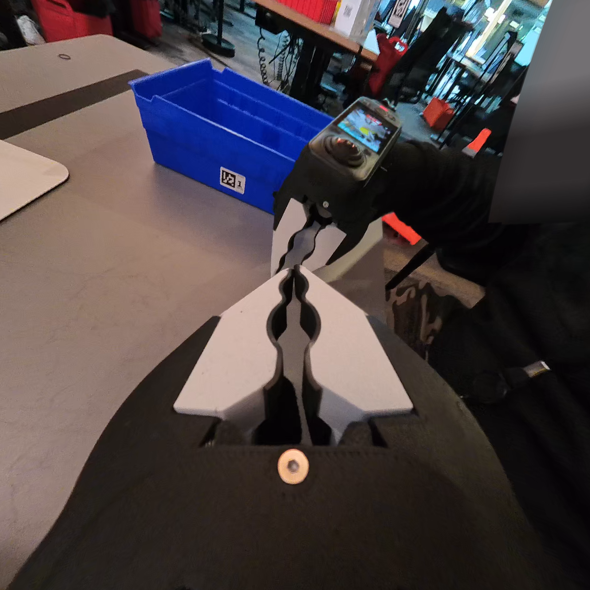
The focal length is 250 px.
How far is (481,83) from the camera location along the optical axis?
325.9 cm

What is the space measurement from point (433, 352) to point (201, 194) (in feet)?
1.349

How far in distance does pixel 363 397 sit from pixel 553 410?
0.765ft

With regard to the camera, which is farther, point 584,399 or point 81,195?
point 81,195

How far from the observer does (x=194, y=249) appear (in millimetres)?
326

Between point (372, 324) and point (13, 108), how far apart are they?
601 millimetres

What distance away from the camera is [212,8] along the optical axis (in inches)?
139.70

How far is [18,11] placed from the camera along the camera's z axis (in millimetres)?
1664

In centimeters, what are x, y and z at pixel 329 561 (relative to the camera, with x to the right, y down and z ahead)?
(0.5, 4.1, 3.8)

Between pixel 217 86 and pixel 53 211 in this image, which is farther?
pixel 217 86

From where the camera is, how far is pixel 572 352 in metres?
0.193

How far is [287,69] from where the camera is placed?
2.674m

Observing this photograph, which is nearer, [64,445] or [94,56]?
[64,445]

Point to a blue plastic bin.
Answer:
[223,127]

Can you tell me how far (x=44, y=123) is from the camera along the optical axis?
14.67 inches

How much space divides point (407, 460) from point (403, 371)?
0.090ft

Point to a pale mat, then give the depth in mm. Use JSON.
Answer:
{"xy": [25, 178], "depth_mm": 303}

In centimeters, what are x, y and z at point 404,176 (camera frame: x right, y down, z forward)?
(11.5, -12.4, 26.0)

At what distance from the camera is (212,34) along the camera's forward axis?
2.969 m
